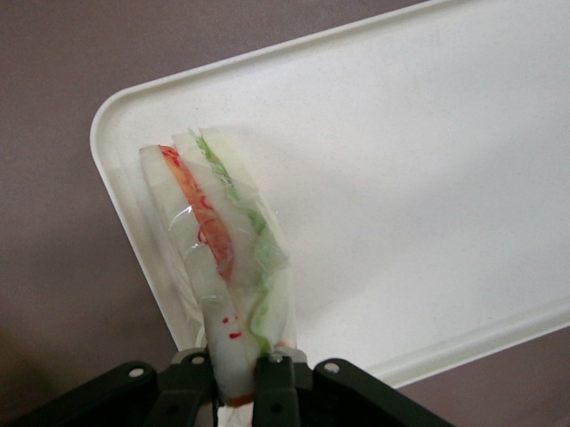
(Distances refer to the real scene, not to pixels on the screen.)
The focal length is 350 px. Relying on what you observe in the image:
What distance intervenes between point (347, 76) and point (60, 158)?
189mm

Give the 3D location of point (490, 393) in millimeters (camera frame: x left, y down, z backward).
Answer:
(-179, 155, -302)

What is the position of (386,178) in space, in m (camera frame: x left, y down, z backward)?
(-0.070, -0.028, -0.243)

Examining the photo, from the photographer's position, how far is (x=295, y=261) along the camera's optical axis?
0.812 feet

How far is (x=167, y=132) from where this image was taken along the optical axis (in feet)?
0.711

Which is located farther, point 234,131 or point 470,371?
point 470,371

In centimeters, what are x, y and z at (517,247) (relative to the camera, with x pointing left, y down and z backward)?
(-18.1, 2.3, -27.0)

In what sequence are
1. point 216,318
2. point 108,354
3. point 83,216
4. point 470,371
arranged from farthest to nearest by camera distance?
point 470,371
point 108,354
point 83,216
point 216,318

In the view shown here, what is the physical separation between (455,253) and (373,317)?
8.0cm

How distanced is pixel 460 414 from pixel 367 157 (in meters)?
0.247

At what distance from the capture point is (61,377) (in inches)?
9.78

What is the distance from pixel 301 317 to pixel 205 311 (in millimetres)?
140

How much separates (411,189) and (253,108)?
0.408 feet

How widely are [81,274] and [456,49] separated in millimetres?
294

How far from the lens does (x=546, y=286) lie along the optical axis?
282mm

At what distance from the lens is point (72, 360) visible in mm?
247

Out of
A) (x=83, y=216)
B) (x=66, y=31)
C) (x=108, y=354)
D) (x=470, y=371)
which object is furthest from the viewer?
(x=470, y=371)

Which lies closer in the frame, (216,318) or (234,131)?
(216,318)

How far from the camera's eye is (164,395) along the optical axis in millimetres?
91

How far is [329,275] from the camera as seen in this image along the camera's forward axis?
0.254m

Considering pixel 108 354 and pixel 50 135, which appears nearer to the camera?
pixel 50 135

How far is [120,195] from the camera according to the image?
22.1cm

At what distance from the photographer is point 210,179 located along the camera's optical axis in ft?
0.551
